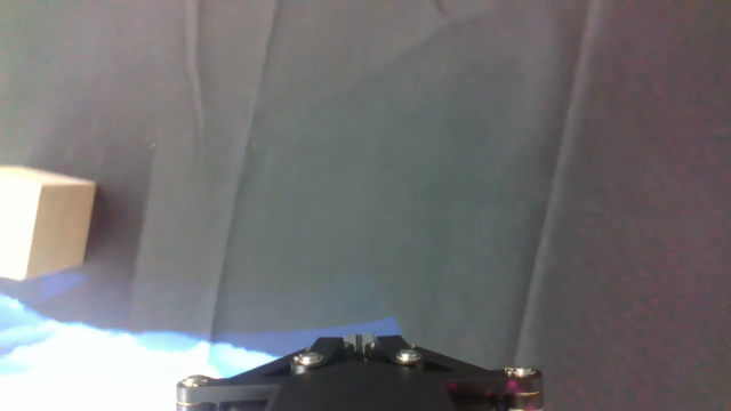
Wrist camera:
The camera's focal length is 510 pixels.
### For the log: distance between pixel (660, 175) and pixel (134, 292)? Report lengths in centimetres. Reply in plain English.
The distance of pixel (660, 175) from pixel (134, 292) is about 36.6 cm.

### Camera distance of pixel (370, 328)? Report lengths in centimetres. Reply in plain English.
From where the picture was taken, pixel (370, 328) is about 35.6 cm away.

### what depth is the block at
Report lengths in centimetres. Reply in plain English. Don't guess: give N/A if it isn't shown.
The z-distance from the camera to the block is 32.0 cm.

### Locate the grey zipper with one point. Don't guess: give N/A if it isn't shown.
N/A

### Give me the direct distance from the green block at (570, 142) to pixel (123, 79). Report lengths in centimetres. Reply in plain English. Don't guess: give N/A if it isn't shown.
N/A

